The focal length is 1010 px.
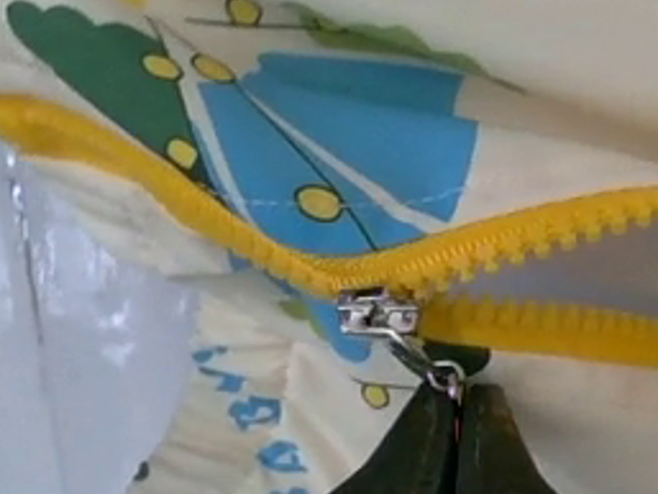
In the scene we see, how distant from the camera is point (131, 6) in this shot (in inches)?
5.49

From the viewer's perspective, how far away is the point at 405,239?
0.13m

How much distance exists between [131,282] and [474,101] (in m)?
0.29

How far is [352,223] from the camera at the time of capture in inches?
5.15

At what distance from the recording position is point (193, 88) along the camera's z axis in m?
0.14

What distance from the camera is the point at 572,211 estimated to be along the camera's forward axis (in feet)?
0.40

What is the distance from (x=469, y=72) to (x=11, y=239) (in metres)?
0.35

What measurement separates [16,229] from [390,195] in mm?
351

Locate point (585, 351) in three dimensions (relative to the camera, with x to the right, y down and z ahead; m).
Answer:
(0.038, 0.016, 0.145)

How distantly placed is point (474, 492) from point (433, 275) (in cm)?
3.5

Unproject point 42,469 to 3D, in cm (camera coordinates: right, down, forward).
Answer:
(-12.1, 9.6, 45.6)

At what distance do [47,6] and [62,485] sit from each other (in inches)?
13.43

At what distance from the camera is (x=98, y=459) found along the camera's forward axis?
42.7 centimetres

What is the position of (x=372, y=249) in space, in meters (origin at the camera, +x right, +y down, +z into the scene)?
(0.006, 0.000, 0.130)

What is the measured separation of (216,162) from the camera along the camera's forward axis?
0.444 ft

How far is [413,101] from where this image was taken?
13.5cm

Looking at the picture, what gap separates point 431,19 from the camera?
5.25 inches
